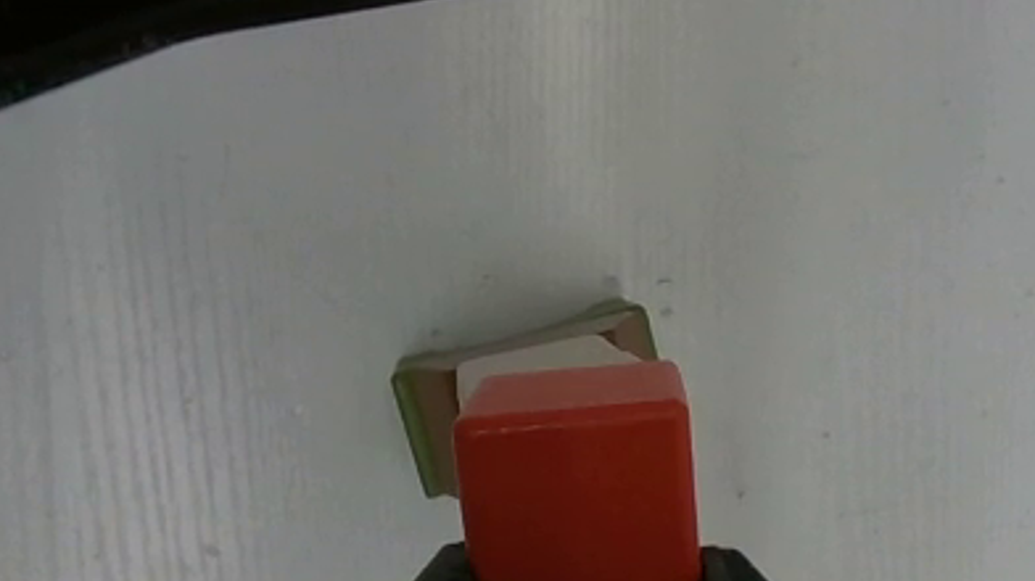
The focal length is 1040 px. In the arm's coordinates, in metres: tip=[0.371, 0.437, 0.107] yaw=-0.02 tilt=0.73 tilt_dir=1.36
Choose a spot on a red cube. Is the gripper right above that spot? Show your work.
Red cube: at (574, 479)
Spot straight below the gripper: (597, 540)
Offset right in the picture ≈ -0.005 m
Offset up in the picture ≈ 0.012 m
Picture right, in the arm's axes = (cos(yaw), sin(yaw)) = (cos(-0.02), sin(-0.02)) = (1.000, -0.020)
Picture up, in the arm's axes = (-sin(yaw), cos(yaw)) = (0.020, 1.000)
Move = offset right × picture right + offset up × picture up = -0.005 × (1.000, -0.020) + 0.012 × (0.020, 1.000) = (-0.005, 0.012) m
Target = tip + move = (0.371, 0.437) + (-0.005, 0.012) = (0.366, 0.449) m
Distance to move = √((-0.005)² + 0.012²) = 0.013 m
Lined up (within 0.02 m)? 0.013 < 0.02, so yes
